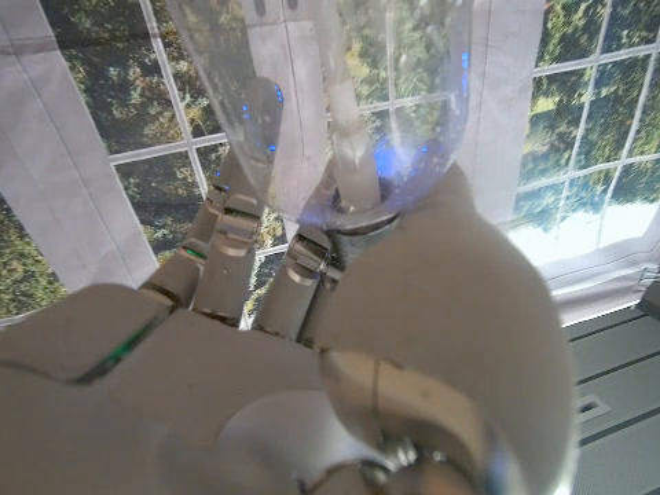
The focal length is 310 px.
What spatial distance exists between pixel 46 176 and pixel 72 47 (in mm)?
174

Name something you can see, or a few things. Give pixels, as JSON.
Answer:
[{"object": "clear bottle", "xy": [336, 95]}]

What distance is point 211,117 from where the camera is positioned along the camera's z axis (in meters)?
0.466

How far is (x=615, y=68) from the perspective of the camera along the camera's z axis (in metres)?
0.613

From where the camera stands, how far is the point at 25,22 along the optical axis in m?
0.367

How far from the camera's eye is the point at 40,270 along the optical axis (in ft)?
1.608

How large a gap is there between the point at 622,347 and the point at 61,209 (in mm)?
2244

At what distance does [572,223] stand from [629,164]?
0.149 meters

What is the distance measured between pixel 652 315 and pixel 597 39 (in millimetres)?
1818

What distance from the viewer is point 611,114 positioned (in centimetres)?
65.1

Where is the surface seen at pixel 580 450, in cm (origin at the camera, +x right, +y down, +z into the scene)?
(98.1, 73.7, 123.8)

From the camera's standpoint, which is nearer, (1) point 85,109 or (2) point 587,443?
(1) point 85,109

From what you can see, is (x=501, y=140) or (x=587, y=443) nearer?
(x=501, y=140)

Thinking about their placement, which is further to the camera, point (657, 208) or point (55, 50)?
point (657, 208)

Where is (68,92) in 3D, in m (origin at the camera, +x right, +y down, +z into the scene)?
(-0.356, -0.194, 0.406)

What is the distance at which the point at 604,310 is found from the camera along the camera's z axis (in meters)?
0.908

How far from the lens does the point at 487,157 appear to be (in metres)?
0.621

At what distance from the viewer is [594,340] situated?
164.6 centimetres
